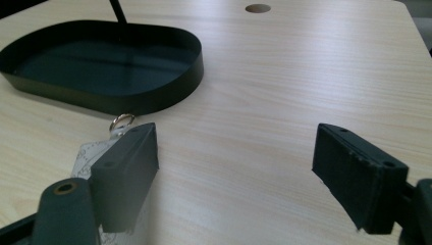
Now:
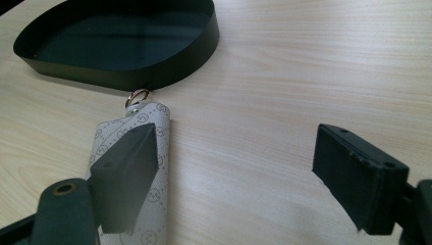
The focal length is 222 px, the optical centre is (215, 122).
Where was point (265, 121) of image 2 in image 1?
[242, 152]
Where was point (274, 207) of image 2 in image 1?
[249, 231]
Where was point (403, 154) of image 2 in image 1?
hidden
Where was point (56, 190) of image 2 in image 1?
on the gripper
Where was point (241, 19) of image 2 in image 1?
[224, 59]
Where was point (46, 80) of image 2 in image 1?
[24, 97]
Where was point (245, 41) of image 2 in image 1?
[226, 78]
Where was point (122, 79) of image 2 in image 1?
[109, 103]
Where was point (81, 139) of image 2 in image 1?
[59, 159]
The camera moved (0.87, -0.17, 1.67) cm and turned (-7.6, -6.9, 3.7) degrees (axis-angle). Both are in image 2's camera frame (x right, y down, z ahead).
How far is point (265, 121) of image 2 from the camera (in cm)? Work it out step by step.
Match in image 1: (242, 152)
Lens distortion: small
Without the rotation = (242, 152) rotated by (7.6, 6.9, -3.7) degrees = (270, 120)
Parallax in x = 270 − 265 = 5 px, too small to triangulate
Depth by eye ≈ 17.9 cm
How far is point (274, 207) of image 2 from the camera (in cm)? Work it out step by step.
Match in image 1: (249, 231)
Lens distortion: small
Without the rotation = (249, 231) rotated by (7.6, 6.9, -3.7) degrees = (280, 196)
Parallax in y = 196 − 207 = -11 px
Pixels from centre = 196 − 122 = 74 px
Depth = (focal length × move down − pixels from centre × move ahead) ÷ parallax = (222 × (-0.17) − 74 × 1.67) ÷ (-11) = (-37.74 − 123.58) ÷ (-11) = -161.32 ÷ (-11) = 14.7 cm
